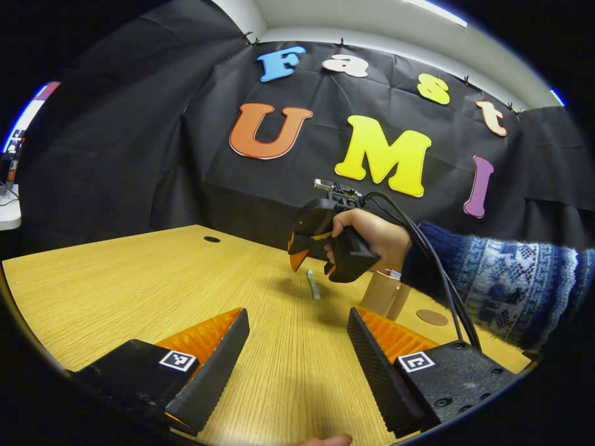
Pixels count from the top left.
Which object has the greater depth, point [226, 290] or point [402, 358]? Point [226, 290] is further.
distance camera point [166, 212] About 723 mm.
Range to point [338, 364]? Depth: 177 mm.
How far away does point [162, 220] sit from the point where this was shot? Approximately 721 mm.
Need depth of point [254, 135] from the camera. Approximately 725 mm.
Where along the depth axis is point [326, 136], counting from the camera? It's about 699 mm away.
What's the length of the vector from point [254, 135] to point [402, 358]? Just about 832 mm.
